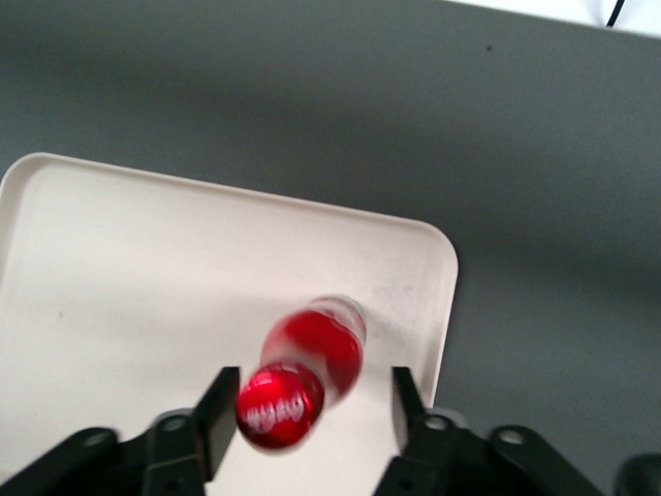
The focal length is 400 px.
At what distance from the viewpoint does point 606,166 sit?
12.01 inches

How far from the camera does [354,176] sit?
31.5 cm

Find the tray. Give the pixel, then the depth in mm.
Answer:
(156, 290), 317 mm

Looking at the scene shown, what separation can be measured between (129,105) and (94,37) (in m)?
0.068

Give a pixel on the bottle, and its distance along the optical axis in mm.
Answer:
(305, 373), 134 mm

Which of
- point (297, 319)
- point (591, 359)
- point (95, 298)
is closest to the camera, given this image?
point (297, 319)

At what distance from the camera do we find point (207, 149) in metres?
0.322

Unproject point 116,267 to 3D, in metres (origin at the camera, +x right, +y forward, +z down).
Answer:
(-0.177, 0.320, 0.015)

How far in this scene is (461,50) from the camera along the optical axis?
0.315 meters

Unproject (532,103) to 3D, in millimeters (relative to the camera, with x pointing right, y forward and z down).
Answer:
(155, 310, -114)

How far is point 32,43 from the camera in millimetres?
335

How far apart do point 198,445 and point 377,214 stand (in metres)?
0.230

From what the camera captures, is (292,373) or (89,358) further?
(89,358)

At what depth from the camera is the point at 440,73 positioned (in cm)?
31.5

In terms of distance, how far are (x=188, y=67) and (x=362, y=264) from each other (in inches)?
8.48

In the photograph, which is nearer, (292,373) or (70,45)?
(292,373)

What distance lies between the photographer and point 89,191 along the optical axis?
1.066 ft

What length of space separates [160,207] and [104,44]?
0.484 ft

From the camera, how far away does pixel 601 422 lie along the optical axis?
11.61 inches
